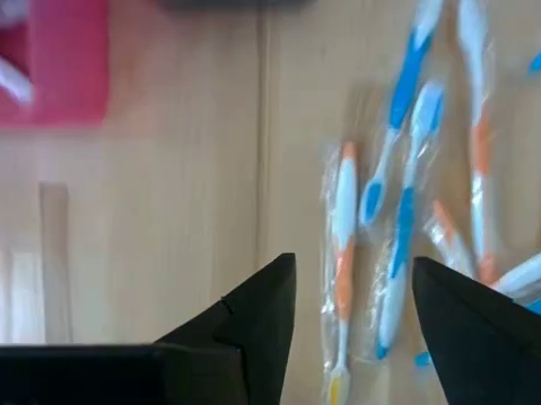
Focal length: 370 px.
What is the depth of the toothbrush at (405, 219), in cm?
24.3
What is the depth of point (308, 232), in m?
0.25
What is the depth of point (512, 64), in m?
0.22
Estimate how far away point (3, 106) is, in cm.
25.1
